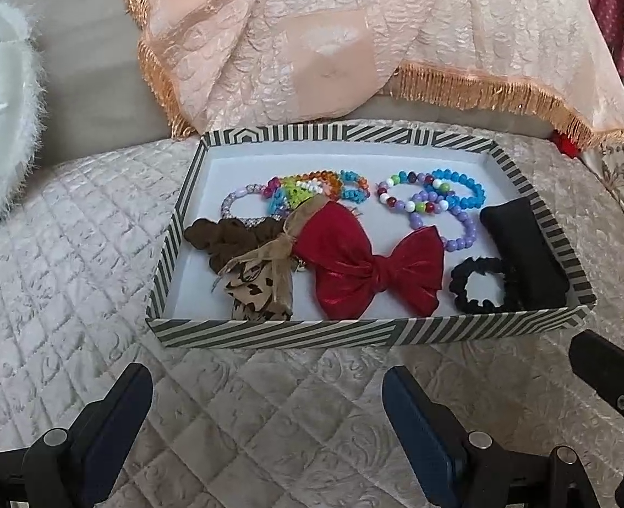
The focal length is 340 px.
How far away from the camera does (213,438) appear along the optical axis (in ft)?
0.55

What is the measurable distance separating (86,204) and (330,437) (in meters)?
0.34

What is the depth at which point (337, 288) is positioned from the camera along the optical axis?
22.3cm

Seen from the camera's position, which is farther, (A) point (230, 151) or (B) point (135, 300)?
(A) point (230, 151)

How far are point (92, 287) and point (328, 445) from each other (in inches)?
8.72

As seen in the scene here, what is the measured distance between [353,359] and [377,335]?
2.4cm

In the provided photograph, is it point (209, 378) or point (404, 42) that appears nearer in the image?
point (209, 378)

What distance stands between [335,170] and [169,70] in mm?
237

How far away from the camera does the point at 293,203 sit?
288 mm

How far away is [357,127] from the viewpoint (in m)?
0.34

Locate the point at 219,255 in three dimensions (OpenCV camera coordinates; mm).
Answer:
(-67, 1, 238)

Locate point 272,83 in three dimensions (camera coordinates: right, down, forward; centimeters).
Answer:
(-4.1, -20.5, 36.8)

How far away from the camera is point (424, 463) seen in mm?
75

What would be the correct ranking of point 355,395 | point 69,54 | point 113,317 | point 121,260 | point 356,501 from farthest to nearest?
point 69,54
point 121,260
point 113,317
point 355,395
point 356,501

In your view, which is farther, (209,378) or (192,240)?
(192,240)

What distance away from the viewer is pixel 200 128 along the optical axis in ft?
1.25

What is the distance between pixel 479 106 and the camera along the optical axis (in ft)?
1.36

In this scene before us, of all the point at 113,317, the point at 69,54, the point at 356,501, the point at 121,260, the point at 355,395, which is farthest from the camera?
the point at 69,54

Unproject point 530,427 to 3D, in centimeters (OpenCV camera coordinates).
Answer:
(15.1, 10.8, 17.0)

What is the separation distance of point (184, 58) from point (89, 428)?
40.2 cm

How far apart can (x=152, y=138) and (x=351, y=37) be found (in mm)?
309

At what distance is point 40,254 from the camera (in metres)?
0.27

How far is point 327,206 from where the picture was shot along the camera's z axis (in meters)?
0.23
